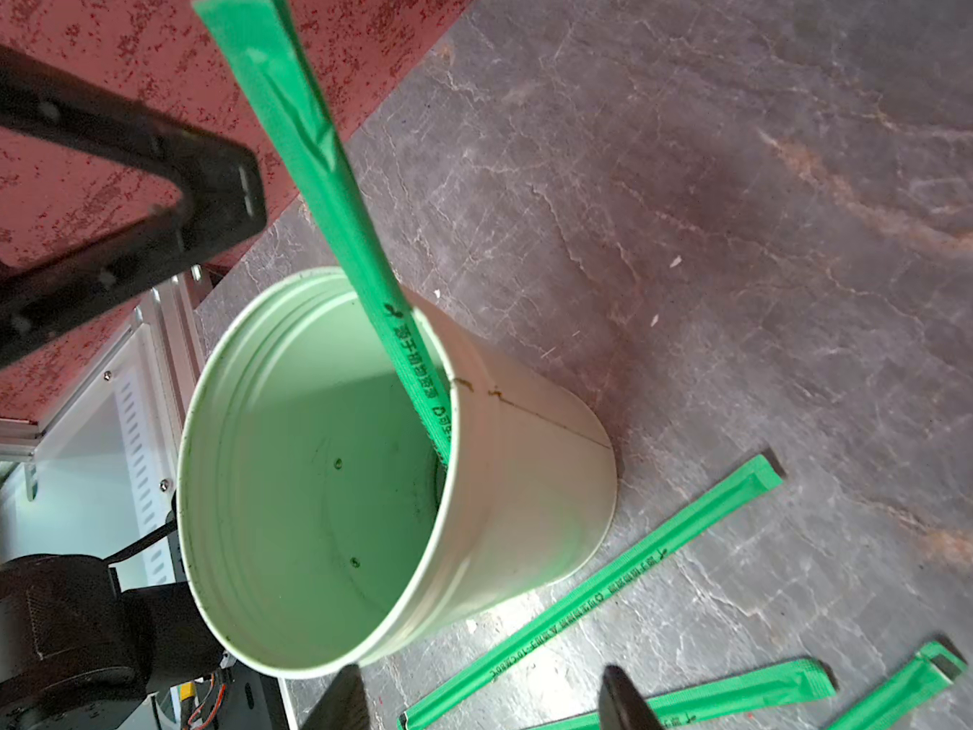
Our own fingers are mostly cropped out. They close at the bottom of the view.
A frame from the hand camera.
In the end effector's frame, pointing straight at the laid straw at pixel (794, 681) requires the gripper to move down.
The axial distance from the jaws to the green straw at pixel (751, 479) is 4.7 in.
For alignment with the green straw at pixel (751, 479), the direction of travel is right.
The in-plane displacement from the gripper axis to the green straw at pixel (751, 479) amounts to 4.5 in to the right and 1.1 in down.
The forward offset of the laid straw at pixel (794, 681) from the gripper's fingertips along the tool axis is 2.8 in.
